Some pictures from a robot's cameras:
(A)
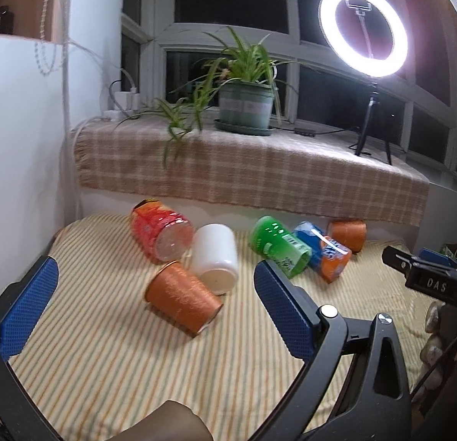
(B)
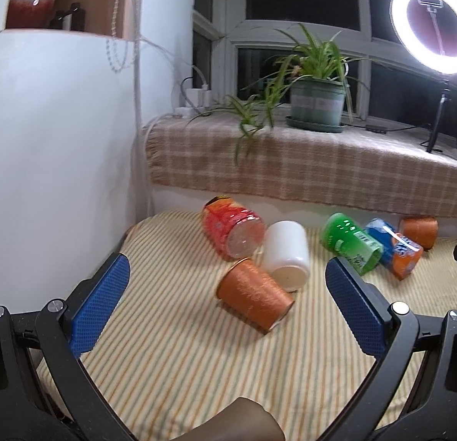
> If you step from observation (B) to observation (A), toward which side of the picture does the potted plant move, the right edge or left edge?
left edge
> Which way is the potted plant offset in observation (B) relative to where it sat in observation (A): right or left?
right
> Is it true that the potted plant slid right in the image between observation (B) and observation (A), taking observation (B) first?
no
